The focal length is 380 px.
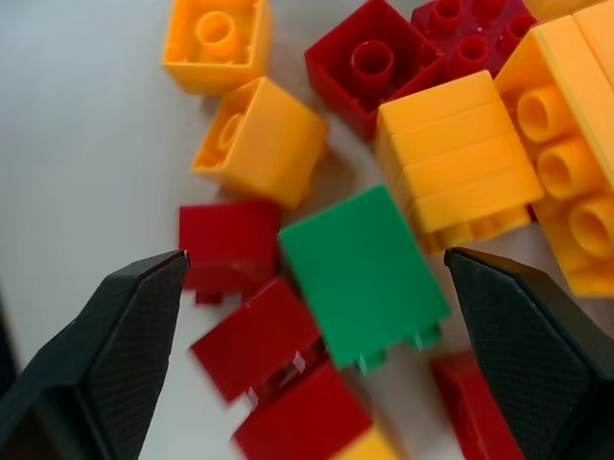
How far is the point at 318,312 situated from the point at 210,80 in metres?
0.08

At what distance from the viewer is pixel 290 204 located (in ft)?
0.40

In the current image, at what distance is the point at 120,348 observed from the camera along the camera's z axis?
0.210 feet

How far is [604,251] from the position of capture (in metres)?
0.09

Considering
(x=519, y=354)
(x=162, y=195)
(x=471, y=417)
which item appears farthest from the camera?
(x=162, y=195)

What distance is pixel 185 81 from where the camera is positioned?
126 millimetres

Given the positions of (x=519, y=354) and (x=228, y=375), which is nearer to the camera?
(x=519, y=354)

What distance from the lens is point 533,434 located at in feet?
0.22

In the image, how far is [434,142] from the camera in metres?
0.10

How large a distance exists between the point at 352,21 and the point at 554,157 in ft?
0.24

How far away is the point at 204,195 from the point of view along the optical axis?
13.7cm

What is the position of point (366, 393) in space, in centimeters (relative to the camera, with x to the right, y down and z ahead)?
(2.1, 5.2, 11.9)

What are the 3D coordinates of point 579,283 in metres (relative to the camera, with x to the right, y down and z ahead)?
(0.075, 0.015, 0.101)

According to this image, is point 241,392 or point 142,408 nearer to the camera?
point 142,408

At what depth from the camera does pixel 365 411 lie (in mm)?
99

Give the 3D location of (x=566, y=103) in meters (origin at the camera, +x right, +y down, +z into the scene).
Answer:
(0.062, -0.030, 0.088)

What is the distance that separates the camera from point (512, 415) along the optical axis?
74mm

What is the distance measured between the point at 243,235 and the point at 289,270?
0.02 metres

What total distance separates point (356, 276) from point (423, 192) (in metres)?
0.03

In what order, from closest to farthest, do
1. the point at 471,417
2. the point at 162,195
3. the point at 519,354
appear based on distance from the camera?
the point at 519,354 → the point at 471,417 → the point at 162,195

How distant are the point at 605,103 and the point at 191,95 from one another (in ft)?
0.42

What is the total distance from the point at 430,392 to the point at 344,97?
9.6 cm
